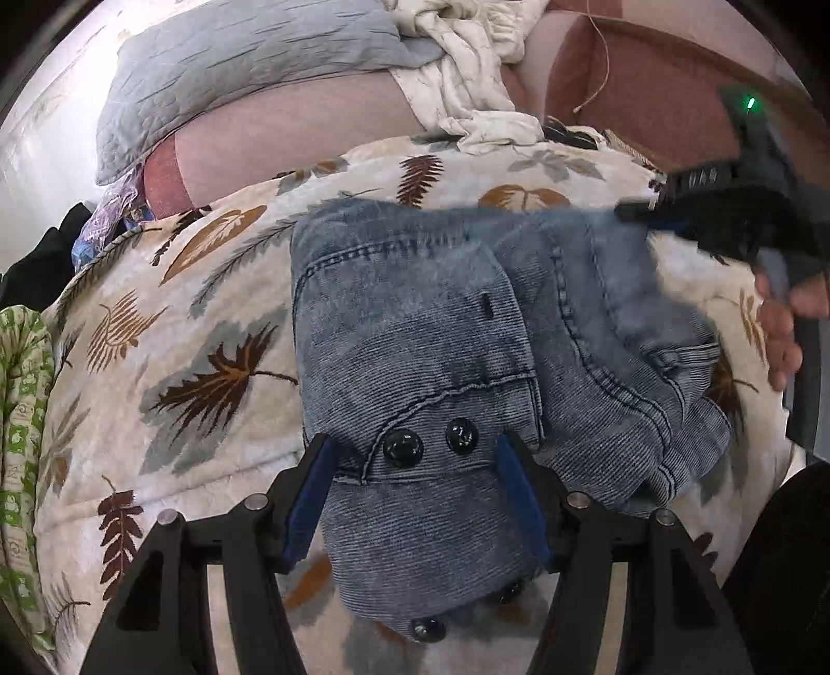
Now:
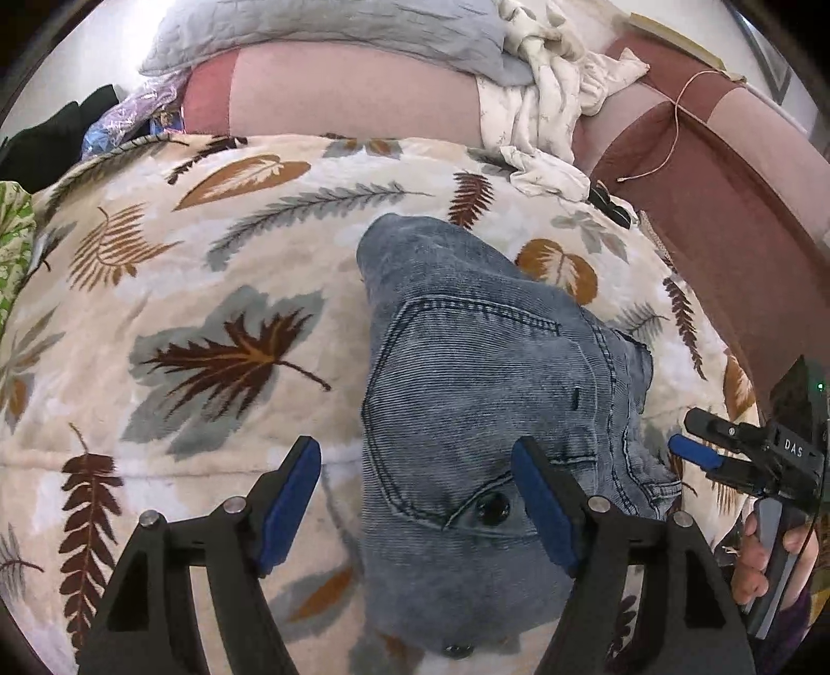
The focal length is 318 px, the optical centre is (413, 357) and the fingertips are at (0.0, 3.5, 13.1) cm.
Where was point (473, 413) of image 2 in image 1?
[358, 353]
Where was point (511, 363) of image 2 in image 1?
[400, 291]
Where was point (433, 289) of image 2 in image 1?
[315, 256]
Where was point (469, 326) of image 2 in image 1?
[348, 273]
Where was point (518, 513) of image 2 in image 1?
[438, 450]
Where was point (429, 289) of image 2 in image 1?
[312, 258]
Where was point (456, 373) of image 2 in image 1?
[340, 320]
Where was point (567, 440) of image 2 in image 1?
[487, 358]
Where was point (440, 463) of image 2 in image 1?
[338, 413]
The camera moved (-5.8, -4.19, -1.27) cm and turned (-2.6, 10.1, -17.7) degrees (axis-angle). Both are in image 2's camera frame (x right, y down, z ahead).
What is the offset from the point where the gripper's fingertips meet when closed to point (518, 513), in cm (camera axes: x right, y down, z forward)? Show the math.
Match in image 1: (438, 450)
Lens distortion: too large to triangulate
Estimated depth ≈ 11.9 cm
Right of the camera ≈ 4.5 cm
Down from the camera ≈ 6.7 cm
Offset = (right, down, depth) - fingertips = (4.5, 6.7, 11.9) - (0.0, 3.5, 13.1) = (4.5, 3.2, -1.2) cm
Would closing now pinch that exact spot? no
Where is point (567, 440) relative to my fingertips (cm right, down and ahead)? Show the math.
Match in image 1: (487, 358)
Lens distortion: too large to triangulate
Estimated depth ≈ 14.1 cm
Right of the camera ≈ 7.7 cm
Down from the camera ≈ 4.1 cm
Offset = (right, down, depth) - fingertips = (7.7, 4.1, 14.1) - (0.0, 3.5, 13.1) = (7.7, 0.6, 1.0) cm
Would closing now pinch that exact spot? no
